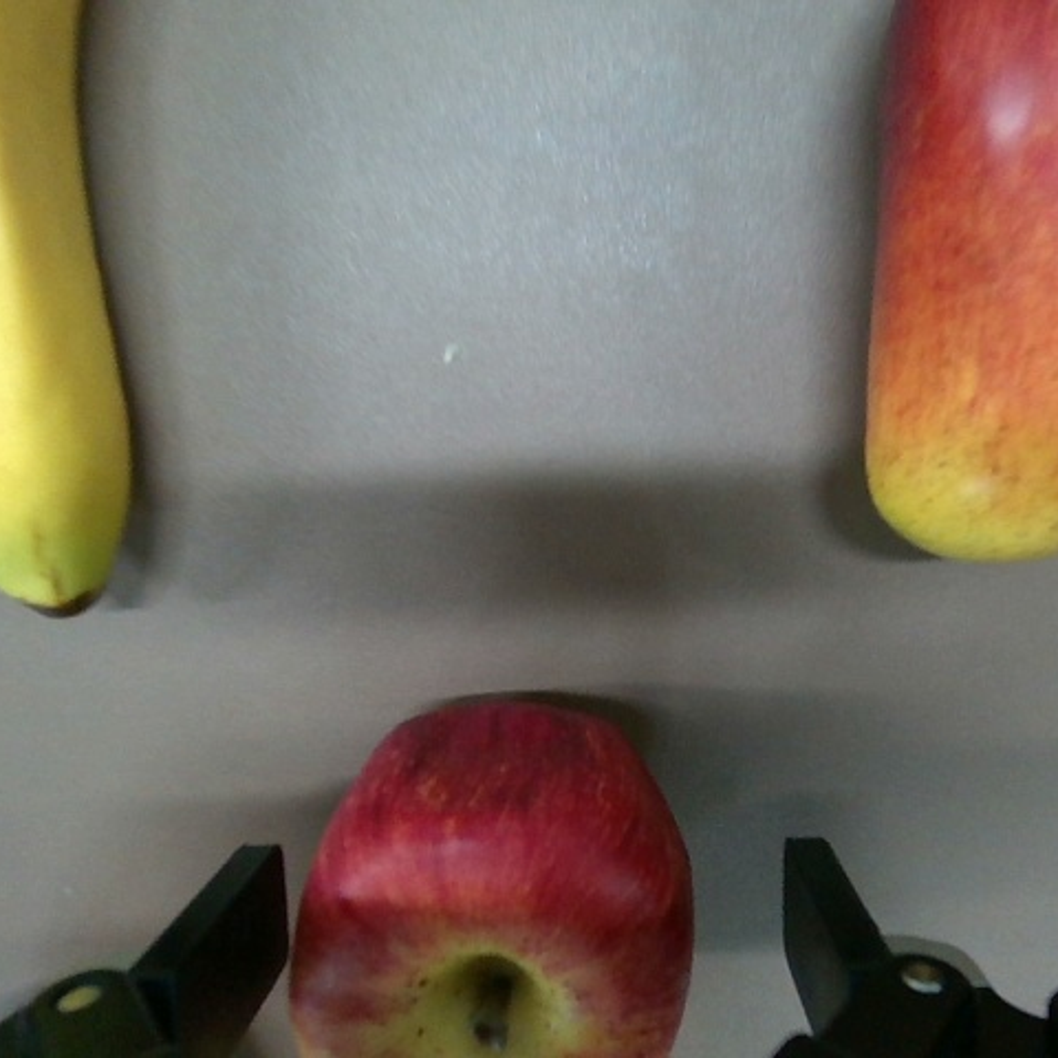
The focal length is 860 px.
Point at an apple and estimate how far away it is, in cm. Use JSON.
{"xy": [494, 904], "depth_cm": 12.4}
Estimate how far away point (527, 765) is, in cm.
14.2
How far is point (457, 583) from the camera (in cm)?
17.5
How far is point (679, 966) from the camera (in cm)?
13.5
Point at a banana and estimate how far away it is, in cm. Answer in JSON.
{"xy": [5, 430], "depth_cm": 13.6}
